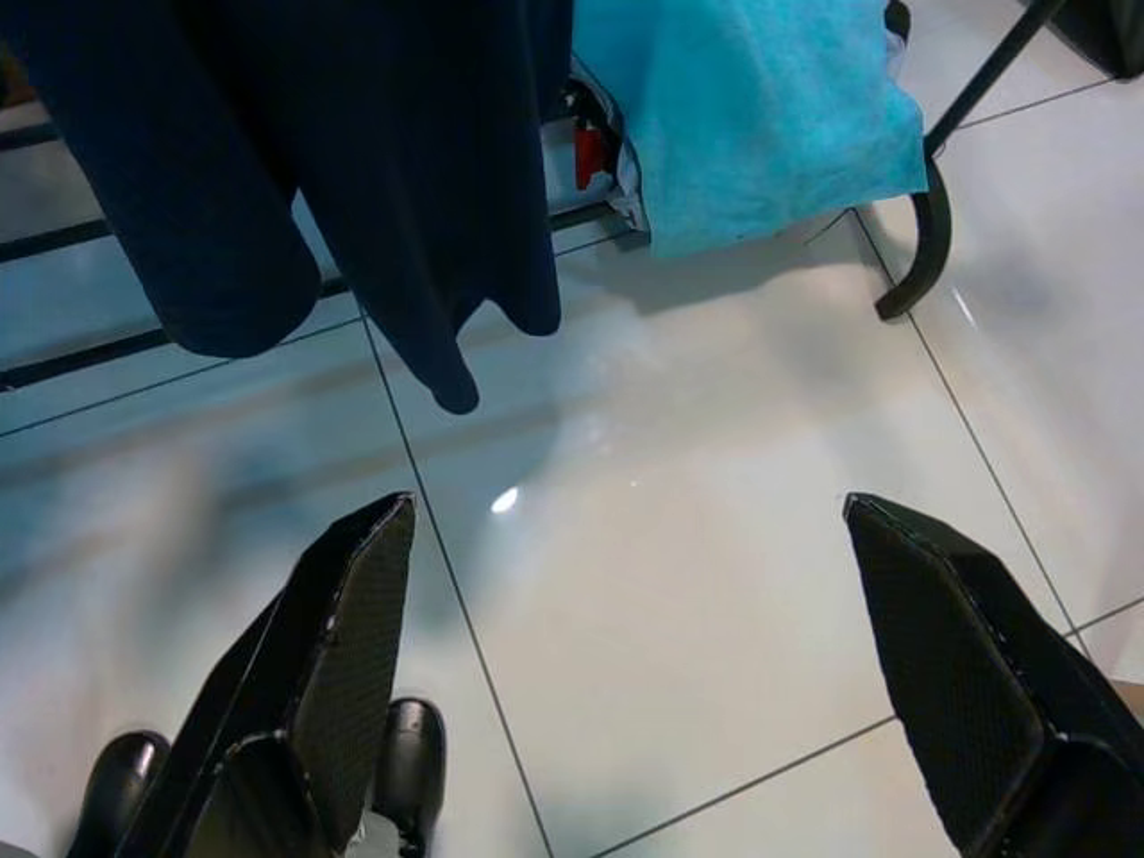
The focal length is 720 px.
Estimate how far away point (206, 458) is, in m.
0.73
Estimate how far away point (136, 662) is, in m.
0.65
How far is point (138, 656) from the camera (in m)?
0.65
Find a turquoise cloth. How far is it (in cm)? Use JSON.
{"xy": [769, 117], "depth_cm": 65.1}
